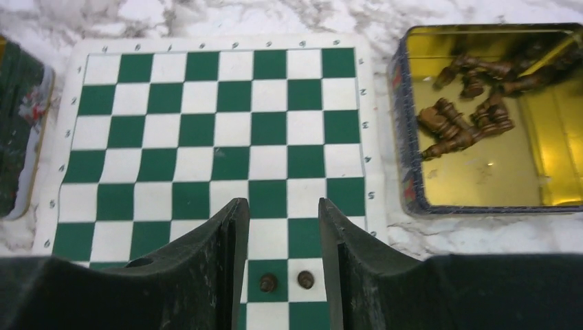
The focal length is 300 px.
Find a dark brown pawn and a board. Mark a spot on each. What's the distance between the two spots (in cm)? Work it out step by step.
Dark brown pawn: pixel (430, 118), depth: about 28.8 cm
Board: pixel (205, 122), depth: about 30.8 cm
Gap across the image: about 22.4 cm
Depth gap = 30.8 - 28.8 = 2.0 cm
Straight-line distance = sqrt(gap across the image^2 + depth gap^2) = sqrt(22.4^2 + 2.0^2) = 22.5 cm
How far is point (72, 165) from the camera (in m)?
0.30
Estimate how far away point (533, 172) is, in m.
0.29
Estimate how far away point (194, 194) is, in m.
0.29
